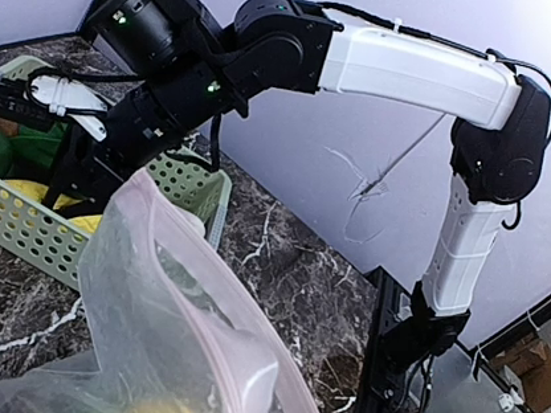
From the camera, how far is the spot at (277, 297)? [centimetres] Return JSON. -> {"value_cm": 58.7}
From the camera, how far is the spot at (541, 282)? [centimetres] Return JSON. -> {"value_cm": 75.7}
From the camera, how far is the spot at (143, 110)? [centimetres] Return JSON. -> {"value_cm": 33.5}
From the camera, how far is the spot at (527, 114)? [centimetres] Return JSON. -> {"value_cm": 35.0}
